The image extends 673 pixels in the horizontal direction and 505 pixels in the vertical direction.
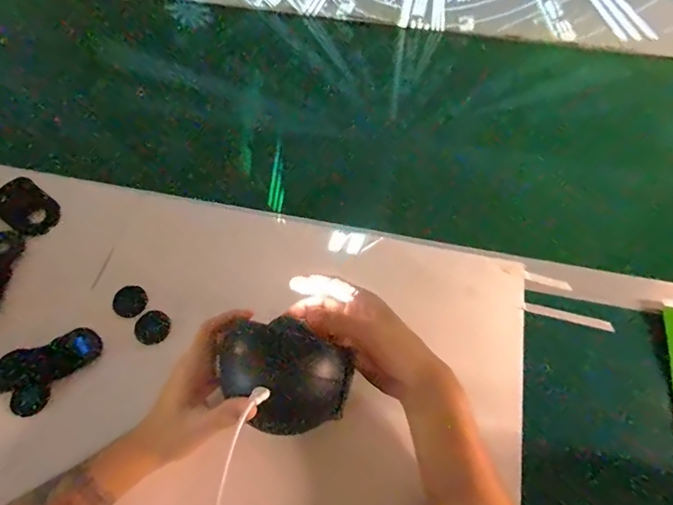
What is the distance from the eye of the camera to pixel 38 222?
0.550 metres

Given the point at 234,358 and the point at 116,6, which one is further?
the point at 116,6

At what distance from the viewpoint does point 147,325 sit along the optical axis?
49.9 cm

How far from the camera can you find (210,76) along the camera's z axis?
0.860 metres

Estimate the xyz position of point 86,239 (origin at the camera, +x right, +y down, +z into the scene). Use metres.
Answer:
(-0.298, -0.015, 0.532)

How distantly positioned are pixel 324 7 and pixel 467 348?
0.578m

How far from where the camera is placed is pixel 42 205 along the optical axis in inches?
21.85

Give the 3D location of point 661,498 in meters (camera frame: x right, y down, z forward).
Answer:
(0.295, 0.224, 0.437)

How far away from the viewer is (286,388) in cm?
37.8

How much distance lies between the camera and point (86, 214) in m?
0.548

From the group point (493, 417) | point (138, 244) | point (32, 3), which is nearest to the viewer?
point (493, 417)

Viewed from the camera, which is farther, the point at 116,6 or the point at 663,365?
the point at 116,6

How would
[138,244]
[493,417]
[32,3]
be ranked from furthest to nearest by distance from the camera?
[32,3] → [138,244] → [493,417]

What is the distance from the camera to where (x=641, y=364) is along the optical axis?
1.638ft

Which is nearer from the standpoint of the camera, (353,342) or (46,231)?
(353,342)

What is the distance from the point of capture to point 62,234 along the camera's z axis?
0.535 m

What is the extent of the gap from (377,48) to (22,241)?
61.7 centimetres

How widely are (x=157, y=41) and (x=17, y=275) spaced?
511 millimetres

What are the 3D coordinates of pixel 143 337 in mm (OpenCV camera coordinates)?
(-212, 94, 496)

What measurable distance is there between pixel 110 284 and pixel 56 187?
0.165 meters

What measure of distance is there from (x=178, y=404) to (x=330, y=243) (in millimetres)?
252

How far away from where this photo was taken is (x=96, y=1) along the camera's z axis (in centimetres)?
78.4

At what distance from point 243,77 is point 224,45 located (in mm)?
63
